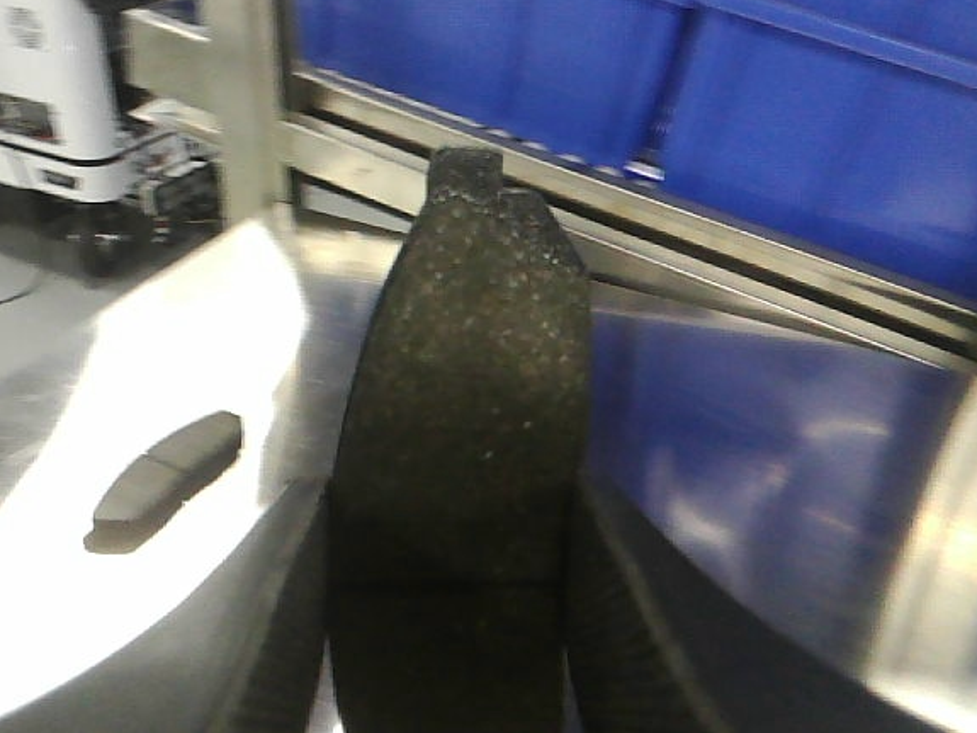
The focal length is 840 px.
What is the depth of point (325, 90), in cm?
74.0
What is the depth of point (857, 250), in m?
0.67
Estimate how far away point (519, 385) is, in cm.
11.1
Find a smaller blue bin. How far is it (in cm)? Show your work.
Location: (835, 133)
Edge pixels: (815, 241), (878, 35)
Size in the image = √((878 - 815)² + (241 - 35)²) = 215 px
True size ≈ 16.3 cm
Distance from the camera = focal length · true size / size in the image = 840 · 16.3 / 215 = 63.7 cm
